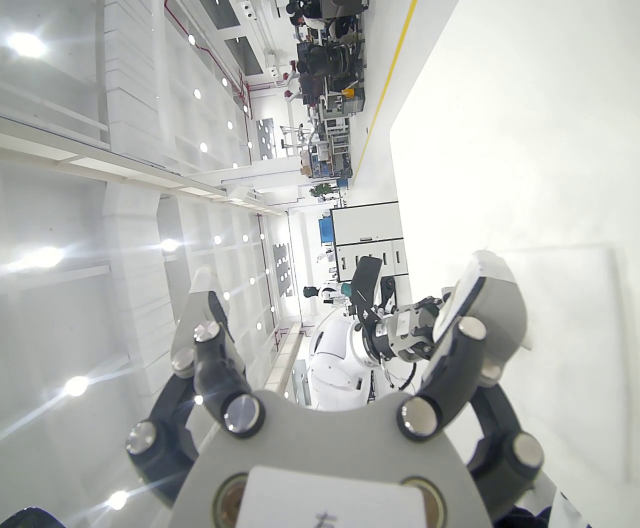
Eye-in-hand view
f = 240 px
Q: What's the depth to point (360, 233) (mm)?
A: ~2652 mm.
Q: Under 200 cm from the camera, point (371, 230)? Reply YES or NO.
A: NO.
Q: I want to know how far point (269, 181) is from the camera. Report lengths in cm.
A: ~577.8 cm.
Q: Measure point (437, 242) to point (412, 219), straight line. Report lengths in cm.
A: ~14.9 cm.
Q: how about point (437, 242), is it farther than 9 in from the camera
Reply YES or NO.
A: YES.
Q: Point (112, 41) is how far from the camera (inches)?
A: ~114.6 in.
